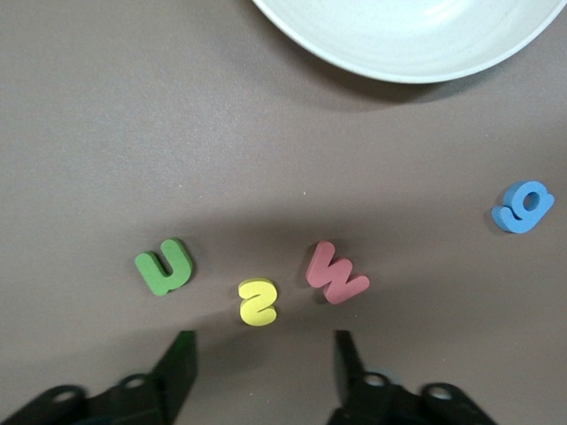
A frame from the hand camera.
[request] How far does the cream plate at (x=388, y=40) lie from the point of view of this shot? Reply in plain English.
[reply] 179 mm, roughly.
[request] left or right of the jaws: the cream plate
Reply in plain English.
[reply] Looks like right.
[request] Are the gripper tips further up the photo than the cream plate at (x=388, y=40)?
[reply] No.
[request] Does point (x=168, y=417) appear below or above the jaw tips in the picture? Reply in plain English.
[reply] In the picture, point (x=168, y=417) is below the jaw tips.
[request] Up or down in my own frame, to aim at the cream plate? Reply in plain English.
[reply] Move up in the image.
